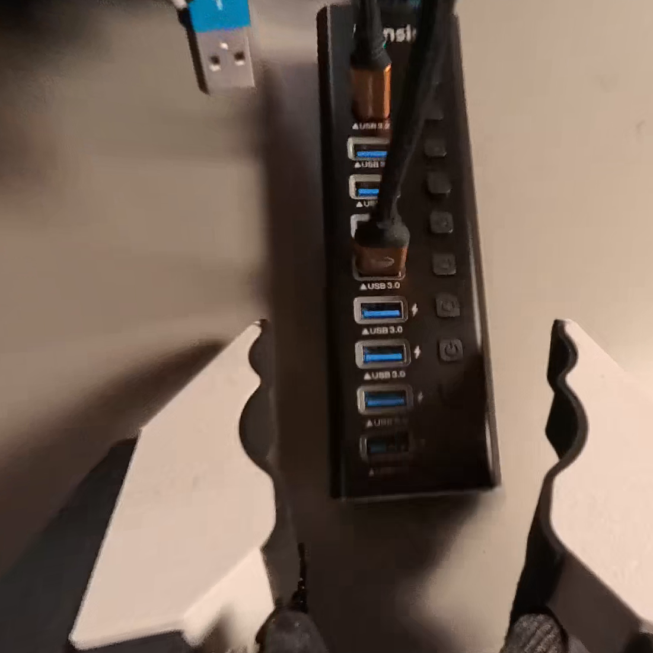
Question: What is the true 3D distance from the surface at 210,432 to the surface at 319,443? In inches, please. A rough figure will do. Answer in JSON.
Answer: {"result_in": 3}

Question: Please report the distance between the lens and the surface at 210,432. In inches, please. A rough figure will do. Answer in JSON.
Answer: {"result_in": 4}

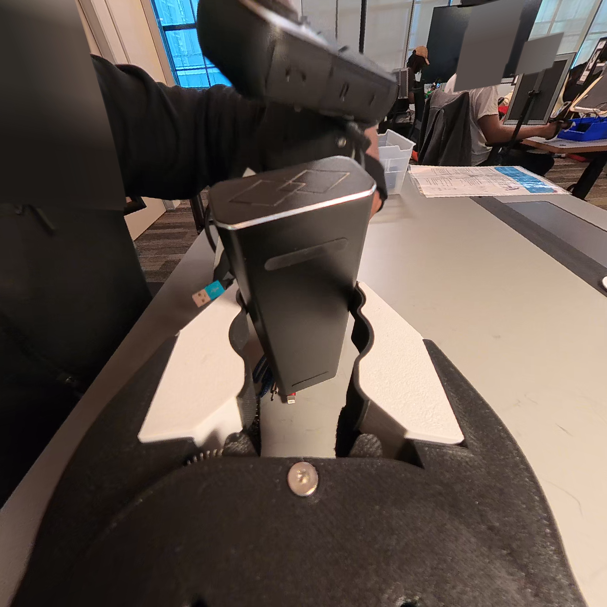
Question: What is the true 3D distance from the surface at 246,59 to the surface at 435,135? In inches, please. A rough figure will do. Answer in JSON.
Answer: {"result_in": 95}

Question: Please report the distance between the lens and the surface at 228,110. In inches, please. A rough figure will do. Answer in JSON.
Answer: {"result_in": 12}

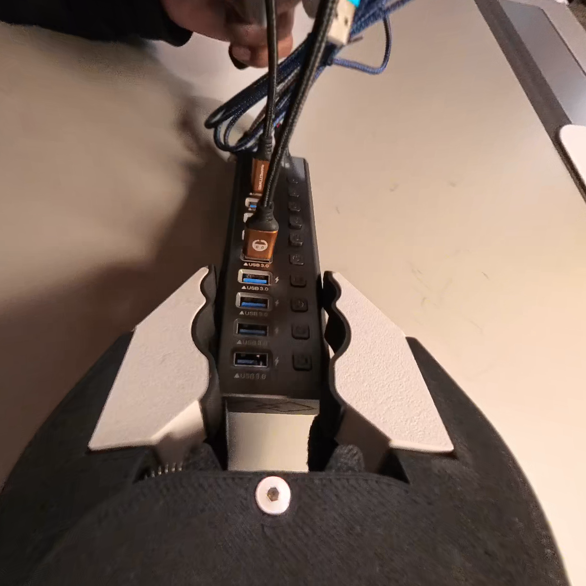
Question: What is the true 3D distance from the surface at 546,331 to the surface at 374,100? In inches, please. A rough figure will do. Answer in JSON.
Answer: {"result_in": 10}

Question: Please report the distance between the lens and the surface at 546,331. In inches, please. A rough figure will do. Answer in JSON.
Answer: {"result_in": 10}

